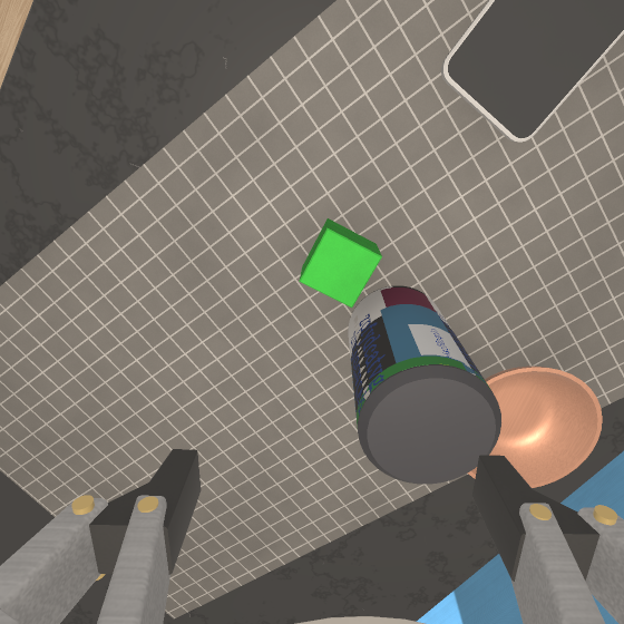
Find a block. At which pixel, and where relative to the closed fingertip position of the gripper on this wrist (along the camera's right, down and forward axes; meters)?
(340,263), offset (0.009, -0.076, 0.133)

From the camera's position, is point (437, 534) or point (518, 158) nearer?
point (518, 158)

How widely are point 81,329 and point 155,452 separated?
0.387ft

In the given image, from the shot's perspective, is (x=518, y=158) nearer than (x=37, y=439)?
Yes

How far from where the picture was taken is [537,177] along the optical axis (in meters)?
0.273

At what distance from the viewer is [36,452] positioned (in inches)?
14.44

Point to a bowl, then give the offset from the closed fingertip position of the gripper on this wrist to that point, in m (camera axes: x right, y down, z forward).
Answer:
(544, 421), offset (0.169, 0.036, 0.205)

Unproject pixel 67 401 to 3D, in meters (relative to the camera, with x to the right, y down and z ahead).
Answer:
(-0.194, 0.071, 0.347)

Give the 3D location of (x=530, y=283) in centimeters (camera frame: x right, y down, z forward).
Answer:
(14.9, -1.9, 29.8)

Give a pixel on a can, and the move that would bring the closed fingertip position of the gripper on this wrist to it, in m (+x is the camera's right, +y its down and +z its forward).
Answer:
(417, 390), offset (0.039, -0.012, 0.065)

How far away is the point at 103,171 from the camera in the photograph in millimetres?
282

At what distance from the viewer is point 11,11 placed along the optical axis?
0.912m

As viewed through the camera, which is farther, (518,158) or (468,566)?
(468,566)

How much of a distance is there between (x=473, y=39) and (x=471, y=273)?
0.451ft

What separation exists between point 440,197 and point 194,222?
161mm

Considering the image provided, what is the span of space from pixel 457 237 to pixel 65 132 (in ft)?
0.850

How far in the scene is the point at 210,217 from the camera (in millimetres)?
290

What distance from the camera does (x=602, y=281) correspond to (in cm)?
29.6

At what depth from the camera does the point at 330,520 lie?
382 mm

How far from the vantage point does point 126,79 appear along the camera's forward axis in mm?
263
